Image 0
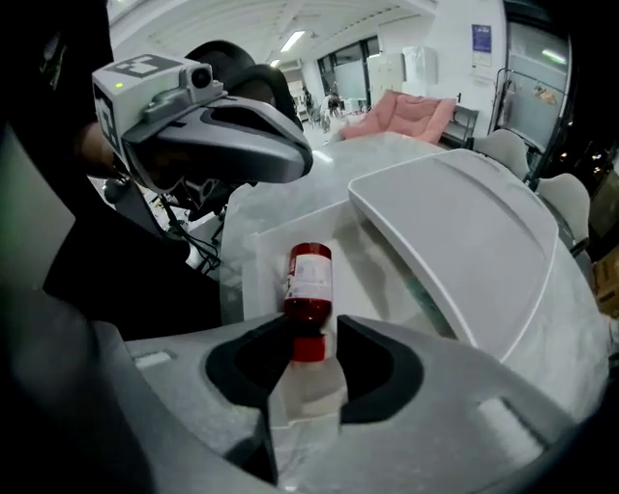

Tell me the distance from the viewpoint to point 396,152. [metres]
0.358

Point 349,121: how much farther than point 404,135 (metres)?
2.345

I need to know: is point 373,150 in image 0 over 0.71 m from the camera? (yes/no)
No

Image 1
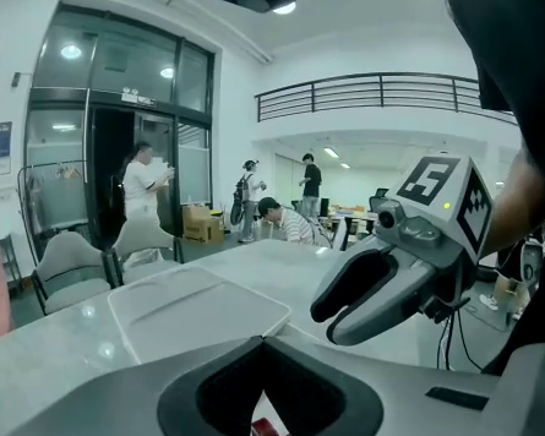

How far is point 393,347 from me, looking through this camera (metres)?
0.262

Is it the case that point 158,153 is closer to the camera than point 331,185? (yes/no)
Yes

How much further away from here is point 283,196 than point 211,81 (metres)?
3.201

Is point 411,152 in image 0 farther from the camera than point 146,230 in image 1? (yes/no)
No

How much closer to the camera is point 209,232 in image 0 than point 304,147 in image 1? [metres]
4.997

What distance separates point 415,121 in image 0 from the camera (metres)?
0.819

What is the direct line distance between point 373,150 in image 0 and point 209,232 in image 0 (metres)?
1.708

